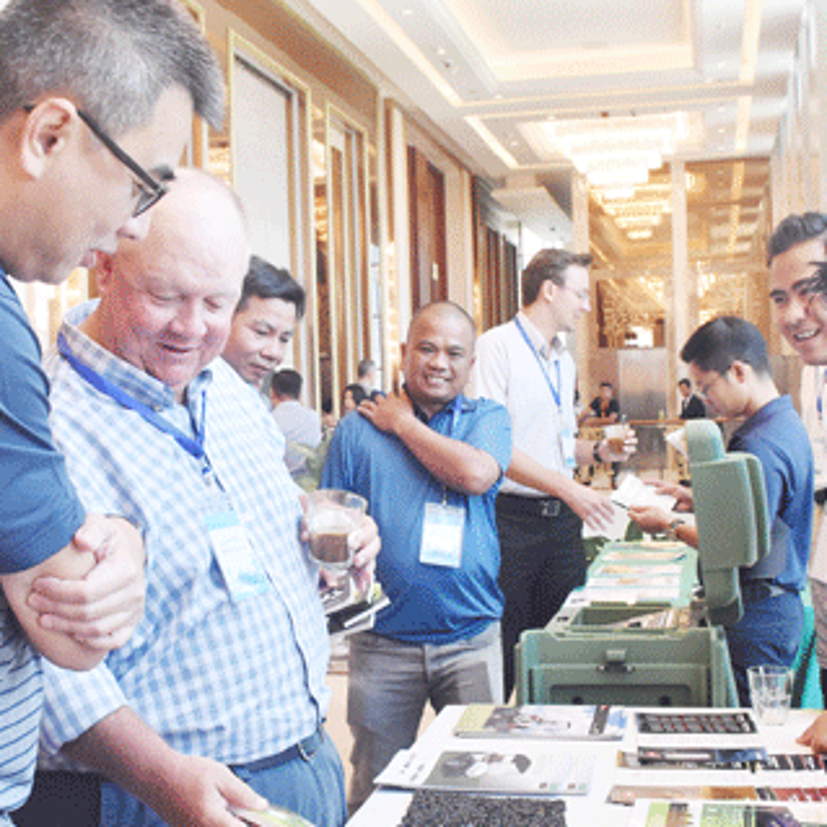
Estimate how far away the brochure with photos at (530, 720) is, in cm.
239.1
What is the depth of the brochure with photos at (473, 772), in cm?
205.7
